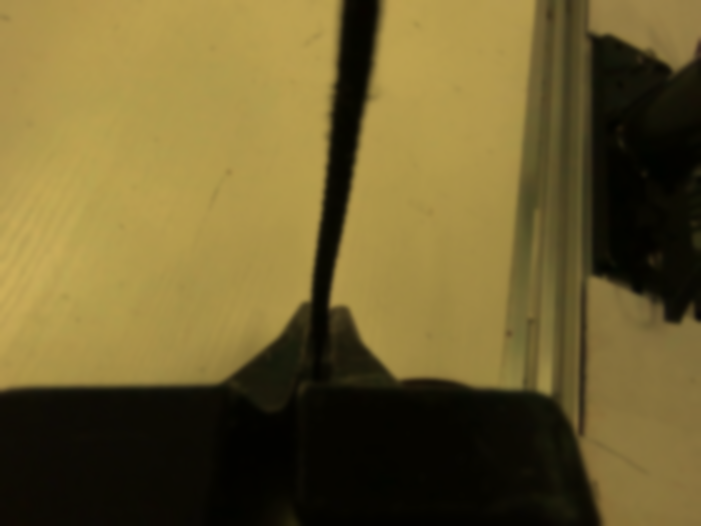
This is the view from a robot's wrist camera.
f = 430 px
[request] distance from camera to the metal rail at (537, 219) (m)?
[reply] Approx. 0.262 m.
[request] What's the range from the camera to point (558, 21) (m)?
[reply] Approx. 0.348 m.
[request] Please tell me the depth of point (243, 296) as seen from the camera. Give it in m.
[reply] Approx. 0.183 m.
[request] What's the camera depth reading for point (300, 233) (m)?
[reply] Approx. 0.201 m.
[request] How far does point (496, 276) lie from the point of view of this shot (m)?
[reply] Approx. 0.227 m.
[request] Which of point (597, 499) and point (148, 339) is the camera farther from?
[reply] Point (597, 499).
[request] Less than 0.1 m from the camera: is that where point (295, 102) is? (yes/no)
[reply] No.
